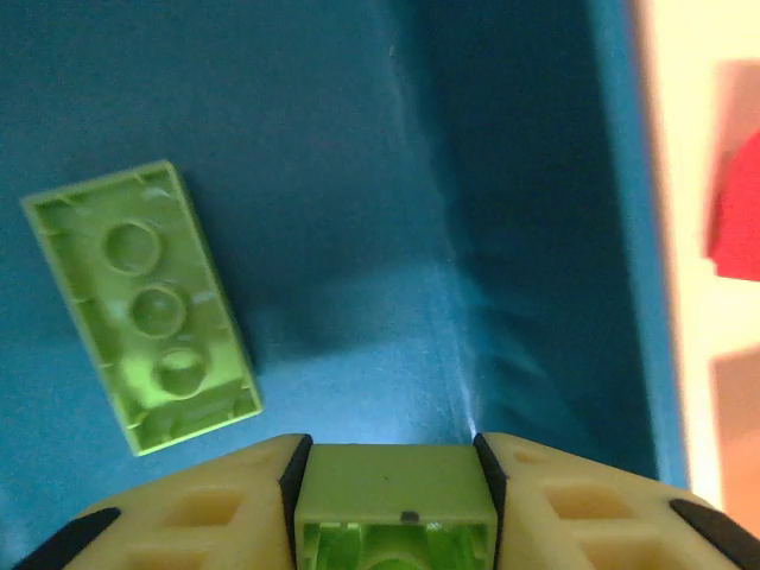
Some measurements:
(1) Can you tell me the distance from the gripper's fingers to the lime brick? Use mm. Number only.
Solution: 18
